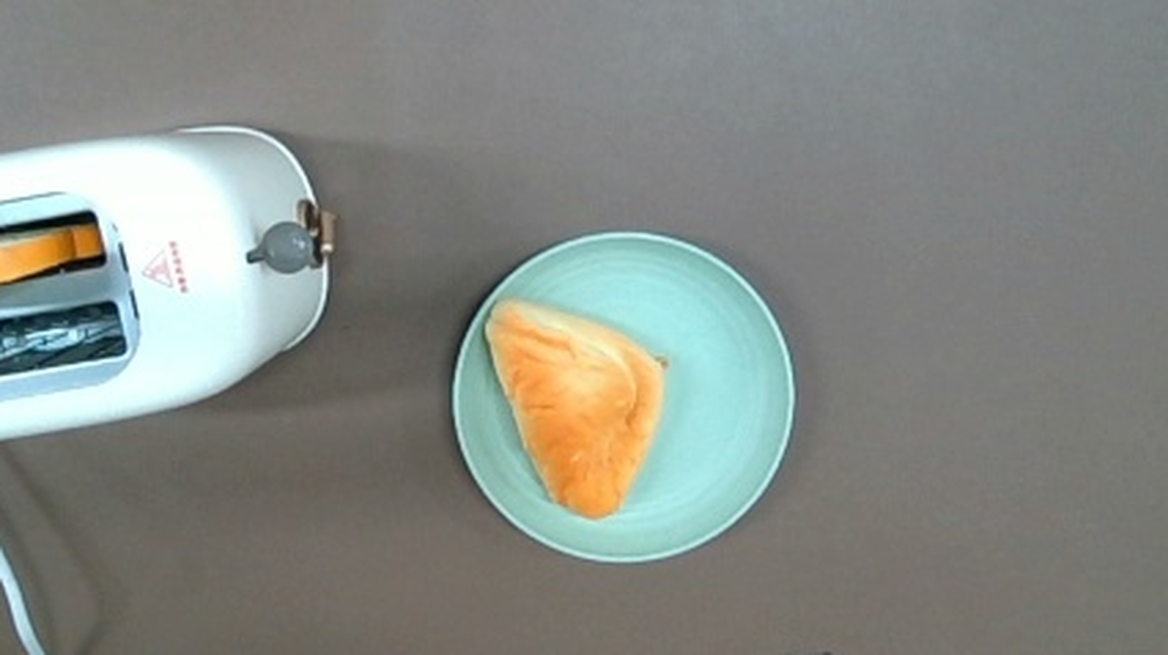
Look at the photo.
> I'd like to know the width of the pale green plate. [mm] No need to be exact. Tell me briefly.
I'd say 203 mm.
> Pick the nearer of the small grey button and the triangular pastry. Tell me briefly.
The nearer one is the small grey button.
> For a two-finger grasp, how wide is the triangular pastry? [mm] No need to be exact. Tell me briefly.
Something like 101 mm.
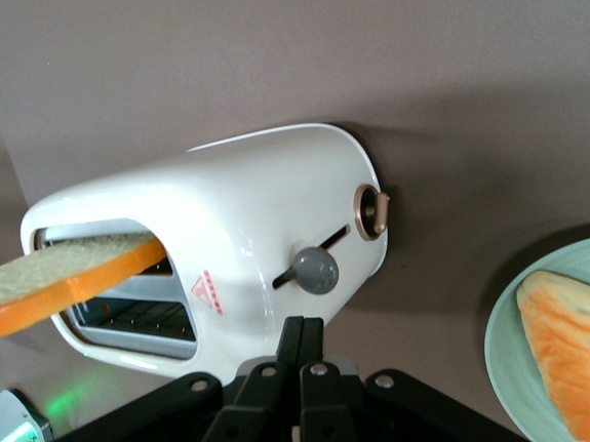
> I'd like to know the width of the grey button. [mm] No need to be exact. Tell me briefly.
I'd say 23 mm.
